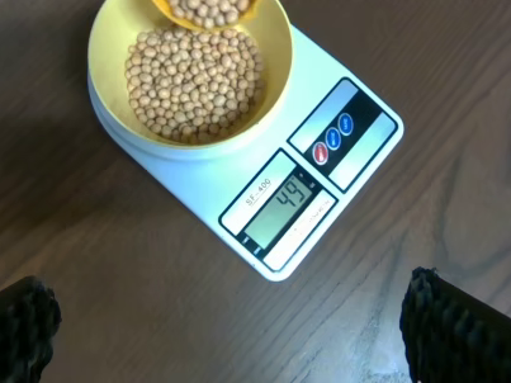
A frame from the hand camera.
What is the forward (approach-axis) distance from the jaw tips to the pale-yellow bowl near (108, 66)?
about 181 millimetres
In the image from the wrist camera, what shift lines the gripper up on the pale-yellow bowl near (108, 66)?
left: 76 millimetres / up: 10 millimetres
